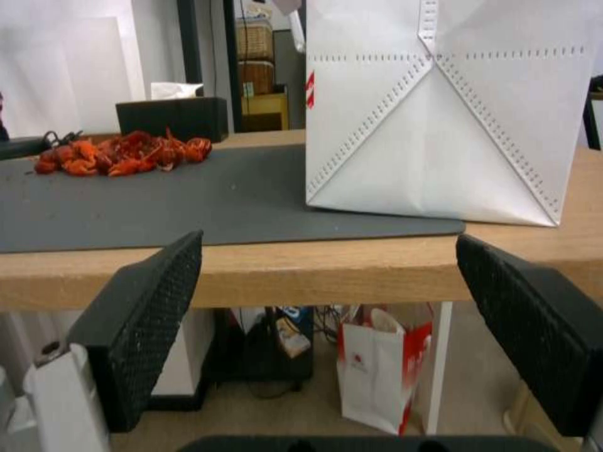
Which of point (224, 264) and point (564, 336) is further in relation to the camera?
point (224, 264)

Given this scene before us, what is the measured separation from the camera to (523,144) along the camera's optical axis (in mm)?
227

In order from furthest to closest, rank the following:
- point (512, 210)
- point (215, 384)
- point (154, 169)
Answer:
point (215, 384) > point (154, 169) > point (512, 210)

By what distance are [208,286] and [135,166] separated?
331 mm

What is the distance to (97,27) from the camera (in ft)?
2.464

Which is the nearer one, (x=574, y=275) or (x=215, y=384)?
(x=574, y=275)

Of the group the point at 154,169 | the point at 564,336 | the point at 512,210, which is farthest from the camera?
the point at 154,169

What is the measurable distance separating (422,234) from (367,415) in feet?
3.117

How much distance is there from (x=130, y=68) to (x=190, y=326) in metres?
0.666

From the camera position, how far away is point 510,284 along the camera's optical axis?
0.090 meters

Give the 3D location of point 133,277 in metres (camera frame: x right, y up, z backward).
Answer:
(-0.047, -0.010, -0.084)

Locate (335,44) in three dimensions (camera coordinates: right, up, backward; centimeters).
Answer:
(2.7, 11.1, -24.5)

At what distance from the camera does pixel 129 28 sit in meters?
0.786

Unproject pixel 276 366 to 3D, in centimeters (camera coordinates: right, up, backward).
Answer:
(-10.2, -40.4, -118.8)

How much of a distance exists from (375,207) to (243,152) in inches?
14.20

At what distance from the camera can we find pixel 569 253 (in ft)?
0.653

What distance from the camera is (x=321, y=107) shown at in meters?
0.257

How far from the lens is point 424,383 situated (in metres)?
0.995

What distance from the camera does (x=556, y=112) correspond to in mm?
216

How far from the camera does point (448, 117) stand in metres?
0.238

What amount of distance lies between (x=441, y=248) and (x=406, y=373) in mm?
845

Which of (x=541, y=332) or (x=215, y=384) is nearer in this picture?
(x=541, y=332)

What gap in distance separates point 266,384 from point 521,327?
1228 millimetres
